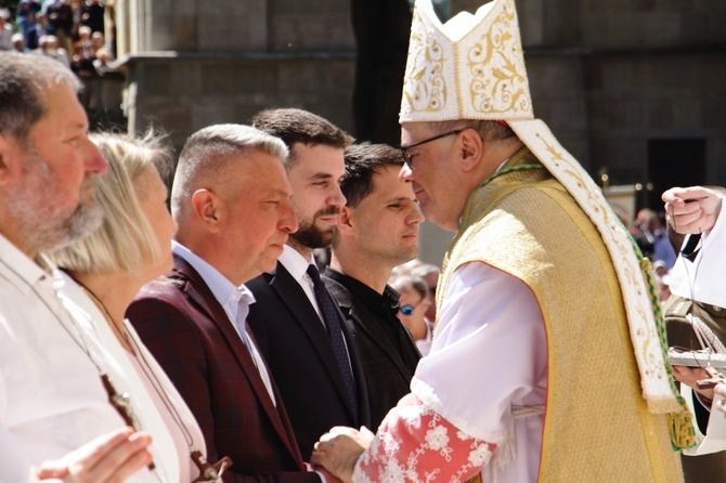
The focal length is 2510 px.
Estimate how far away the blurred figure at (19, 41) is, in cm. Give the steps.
Edge pixels: (18, 32), (18, 52)
True span ≈ 30.9 cm
Span in pixels = 52 - 32 = 20 px
Depth = focal length * true span / span in pixels = 2510 * 30.9 / 20 = 3877.9 cm
